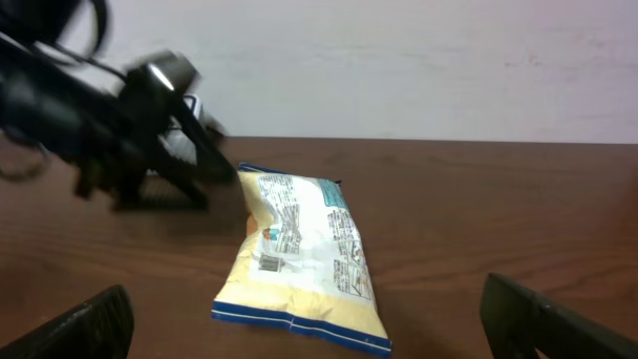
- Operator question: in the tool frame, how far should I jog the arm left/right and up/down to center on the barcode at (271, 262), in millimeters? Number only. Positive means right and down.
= [-23, 94]
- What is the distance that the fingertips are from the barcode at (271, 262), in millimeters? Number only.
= 175
